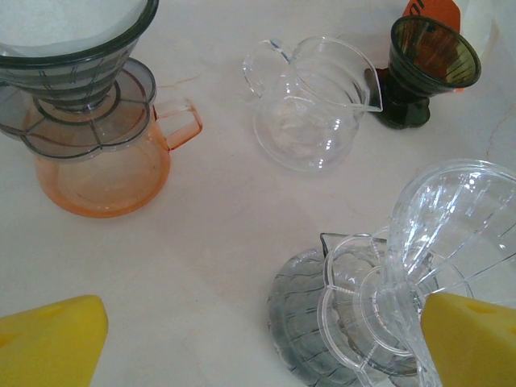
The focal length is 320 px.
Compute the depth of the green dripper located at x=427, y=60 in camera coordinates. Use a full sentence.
The camera's distance to the green dripper located at x=427, y=60 comes out to 37.2 centimetres.
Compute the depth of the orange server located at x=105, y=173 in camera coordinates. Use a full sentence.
The camera's distance to the orange server located at x=105, y=173 comes out to 27.5 centimetres.
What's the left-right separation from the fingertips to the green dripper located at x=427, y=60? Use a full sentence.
Seen from the wrist camera, the green dripper located at x=427, y=60 is offset from the fingertips by 19.6 centimetres to the right.
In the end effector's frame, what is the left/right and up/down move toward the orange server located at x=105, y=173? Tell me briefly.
Shift 13.6 centimetres to the left and 3.2 centimetres down.
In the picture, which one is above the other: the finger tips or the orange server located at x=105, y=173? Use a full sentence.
In the picture, the orange server located at x=105, y=173 is above the finger tips.
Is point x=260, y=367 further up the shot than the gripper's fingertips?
No.
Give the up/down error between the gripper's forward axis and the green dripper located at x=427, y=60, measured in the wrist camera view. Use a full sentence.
Relative to where the jaws point in the wrist view, the green dripper located at x=427, y=60 is 5.2 centimetres up.
